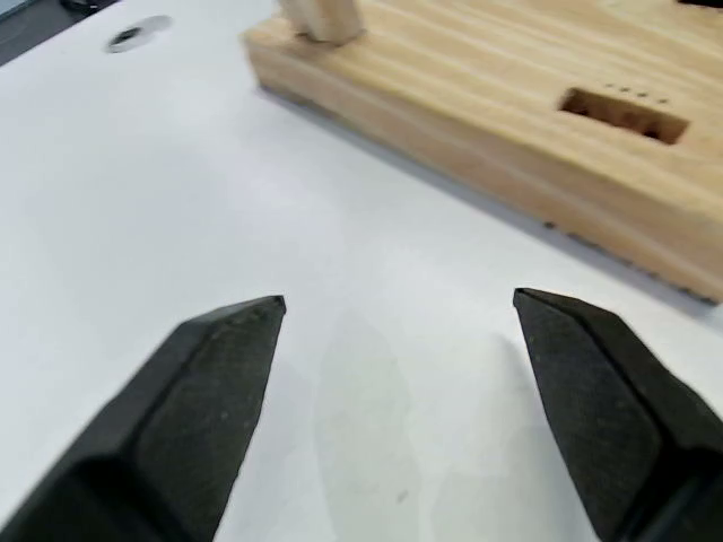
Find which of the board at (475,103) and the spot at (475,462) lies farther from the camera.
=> The board at (475,103).
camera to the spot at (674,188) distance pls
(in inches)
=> 4.1 inches.
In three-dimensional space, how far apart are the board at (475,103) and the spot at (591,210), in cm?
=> 6.0 centimetres.
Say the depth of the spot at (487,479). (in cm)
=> 9.7 centimetres.
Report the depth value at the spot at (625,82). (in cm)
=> 13.0 centimetres.
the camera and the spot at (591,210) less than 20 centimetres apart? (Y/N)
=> Y.
